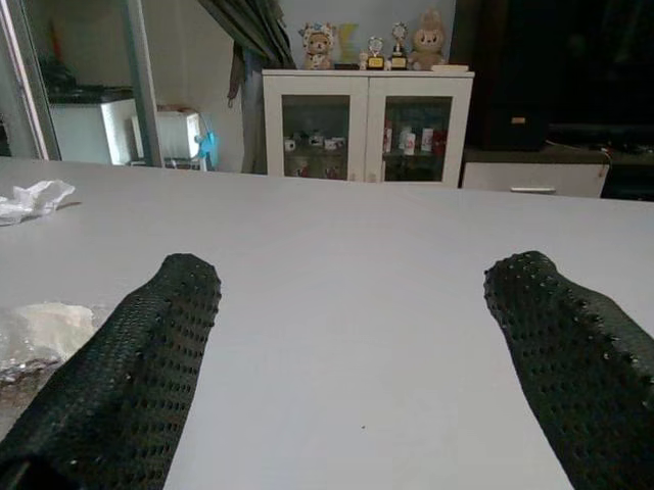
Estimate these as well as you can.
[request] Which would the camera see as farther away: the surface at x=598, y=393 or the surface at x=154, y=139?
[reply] the surface at x=154, y=139
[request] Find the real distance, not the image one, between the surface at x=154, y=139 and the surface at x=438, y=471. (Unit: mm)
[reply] 1475 mm
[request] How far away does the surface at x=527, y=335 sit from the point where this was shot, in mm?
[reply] 87 mm
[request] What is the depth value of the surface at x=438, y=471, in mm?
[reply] 202 mm
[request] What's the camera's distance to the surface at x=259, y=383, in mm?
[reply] 259 mm
